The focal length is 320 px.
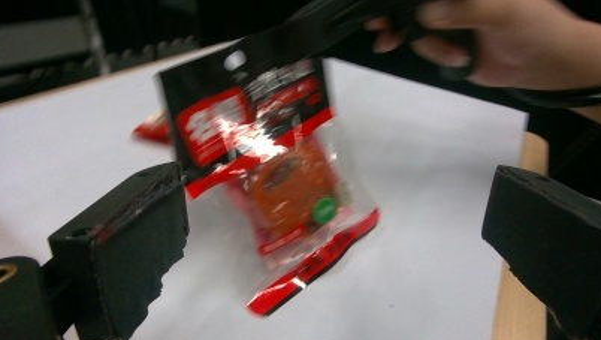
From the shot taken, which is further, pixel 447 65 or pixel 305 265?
pixel 447 65

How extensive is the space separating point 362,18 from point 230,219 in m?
0.170

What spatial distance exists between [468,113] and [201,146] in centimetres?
39.7

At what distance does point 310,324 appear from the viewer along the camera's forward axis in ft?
0.632

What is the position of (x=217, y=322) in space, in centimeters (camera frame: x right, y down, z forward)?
(-4.8, 8.9, 18.9)

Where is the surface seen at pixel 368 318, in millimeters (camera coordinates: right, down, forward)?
(42, 91, 198)

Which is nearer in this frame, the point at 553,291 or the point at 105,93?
the point at 553,291

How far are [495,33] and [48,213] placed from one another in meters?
0.345

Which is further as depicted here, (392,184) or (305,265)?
(392,184)

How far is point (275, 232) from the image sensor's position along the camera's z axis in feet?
0.657

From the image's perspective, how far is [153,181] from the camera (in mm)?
72

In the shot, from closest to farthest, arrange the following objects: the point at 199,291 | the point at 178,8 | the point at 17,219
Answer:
the point at 199,291 < the point at 17,219 < the point at 178,8

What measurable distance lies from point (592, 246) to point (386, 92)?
44.0cm

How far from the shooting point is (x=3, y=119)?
13.35 inches

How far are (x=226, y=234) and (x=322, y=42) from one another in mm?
150

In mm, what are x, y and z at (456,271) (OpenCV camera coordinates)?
(112, 73, 232)

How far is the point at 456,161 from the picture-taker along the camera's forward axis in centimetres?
34.7

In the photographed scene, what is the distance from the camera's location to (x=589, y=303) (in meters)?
0.064

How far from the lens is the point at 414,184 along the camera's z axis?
308 mm

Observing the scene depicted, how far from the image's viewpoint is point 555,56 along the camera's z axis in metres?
0.220

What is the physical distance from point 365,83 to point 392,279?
34.9cm

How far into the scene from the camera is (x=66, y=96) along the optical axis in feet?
1.274

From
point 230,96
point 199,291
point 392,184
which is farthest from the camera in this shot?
point 392,184
